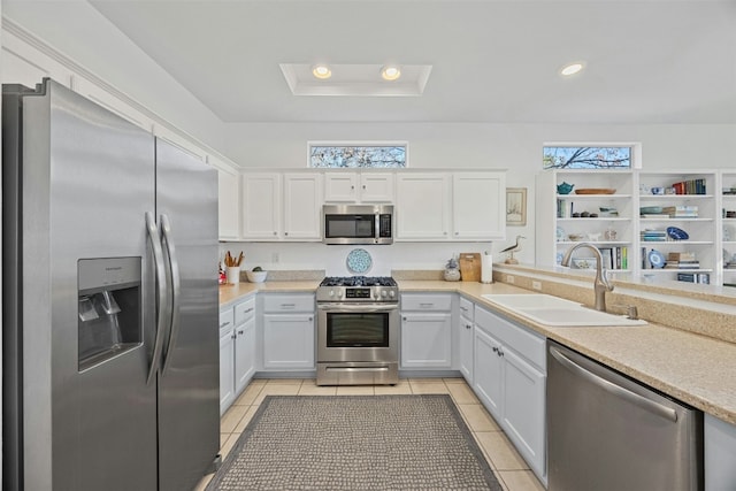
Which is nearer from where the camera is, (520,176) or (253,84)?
(253,84)

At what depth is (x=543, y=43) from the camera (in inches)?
91.8

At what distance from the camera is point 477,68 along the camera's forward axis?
2670 mm

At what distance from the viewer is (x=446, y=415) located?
2537 millimetres

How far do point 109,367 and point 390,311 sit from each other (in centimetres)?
228

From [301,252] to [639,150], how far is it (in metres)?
4.13

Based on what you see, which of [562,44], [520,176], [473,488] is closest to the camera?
[473,488]

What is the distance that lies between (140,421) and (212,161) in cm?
220

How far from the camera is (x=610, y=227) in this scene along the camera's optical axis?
401 cm

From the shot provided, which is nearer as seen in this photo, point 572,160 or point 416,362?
point 416,362

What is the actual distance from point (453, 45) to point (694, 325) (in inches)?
83.4

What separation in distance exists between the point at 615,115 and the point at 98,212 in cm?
458

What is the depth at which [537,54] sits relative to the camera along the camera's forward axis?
2.48 m

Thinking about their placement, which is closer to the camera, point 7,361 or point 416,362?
point 7,361

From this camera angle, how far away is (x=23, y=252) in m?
0.88

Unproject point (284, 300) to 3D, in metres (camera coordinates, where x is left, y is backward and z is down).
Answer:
(0.78, -3.18, 0.51)

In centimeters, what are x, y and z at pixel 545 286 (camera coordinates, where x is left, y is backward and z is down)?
(-143, -275, 33)

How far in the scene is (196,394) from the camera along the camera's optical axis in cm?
165

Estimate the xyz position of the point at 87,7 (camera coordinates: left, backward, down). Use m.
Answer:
(1.60, -1.95, -1.36)

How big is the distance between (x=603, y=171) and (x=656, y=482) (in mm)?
3557

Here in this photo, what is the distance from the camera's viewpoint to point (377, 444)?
2186 mm

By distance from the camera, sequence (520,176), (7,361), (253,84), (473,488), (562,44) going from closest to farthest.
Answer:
1. (7,361)
2. (473,488)
3. (562,44)
4. (253,84)
5. (520,176)

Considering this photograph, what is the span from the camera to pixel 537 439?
171 centimetres
